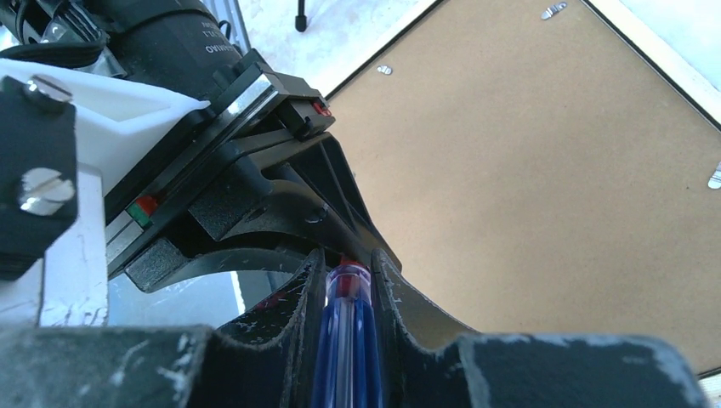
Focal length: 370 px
From the viewpoint of this photo, the point at (592, 329) is 11.8 inches away.
The estimated depth of the point at (573, 49) from the camera is 13.4 inches.
The range from the camera to the point at (625, 183) is 12.0 inches.
From the viewpoint of this photo, the point at (301, 131) is 5.4 inches away.
In the comparison between the point at (621, 79) and the point at (150, 72), the closer to the camera is the point at (150, 72).
The estimated depth of the point at (164, 66) from the camera is 4.5 inches.
The actual distance between the point at (592, 329) and the point at (150, 72) is close to 13.7 inches.
